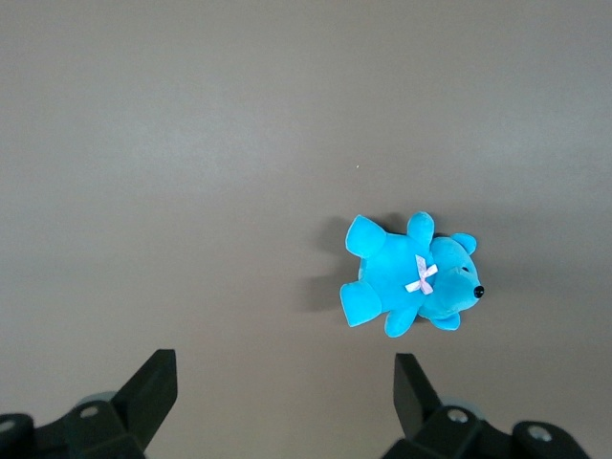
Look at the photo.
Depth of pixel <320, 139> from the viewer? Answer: 20.5 inches.
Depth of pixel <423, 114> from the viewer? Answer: 20.0 inches.
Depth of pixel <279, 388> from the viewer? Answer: 23.2 inches.
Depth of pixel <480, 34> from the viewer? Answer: 19.1 inches.
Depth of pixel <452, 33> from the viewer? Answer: 19.2 inches.
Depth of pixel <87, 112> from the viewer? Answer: 20.9 inches.
